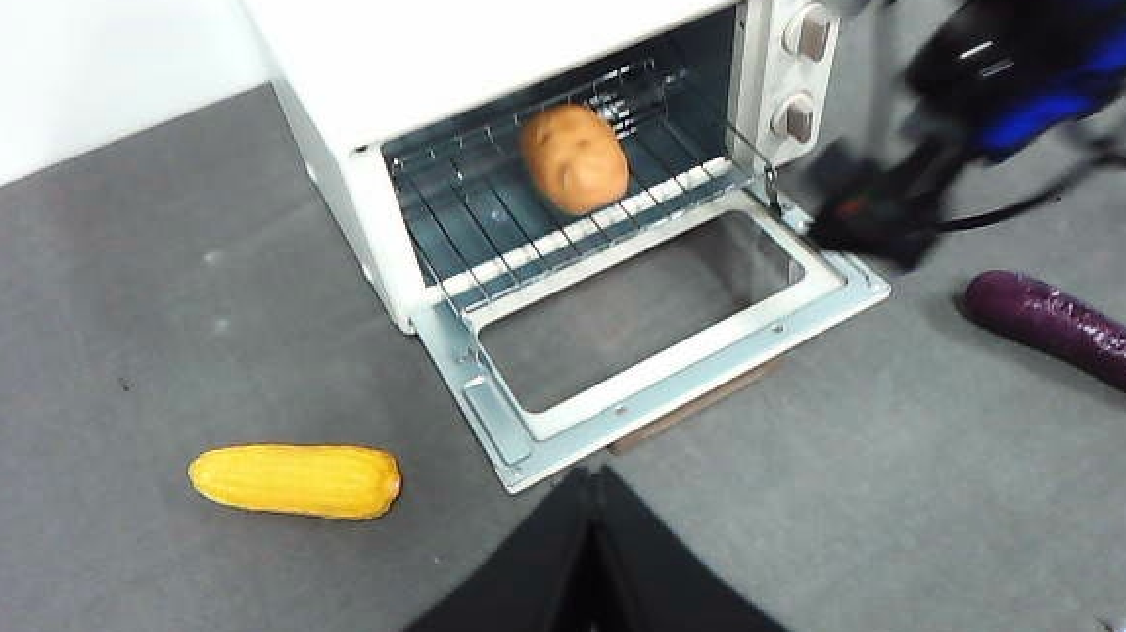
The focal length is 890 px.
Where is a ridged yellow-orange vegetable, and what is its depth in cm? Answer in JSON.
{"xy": [351, 482], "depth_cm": 54.6}
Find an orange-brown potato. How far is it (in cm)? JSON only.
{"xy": [572, 153], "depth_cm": 61.9}
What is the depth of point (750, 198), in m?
0.680
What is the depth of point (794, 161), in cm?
73.9
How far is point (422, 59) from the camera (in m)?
0.524
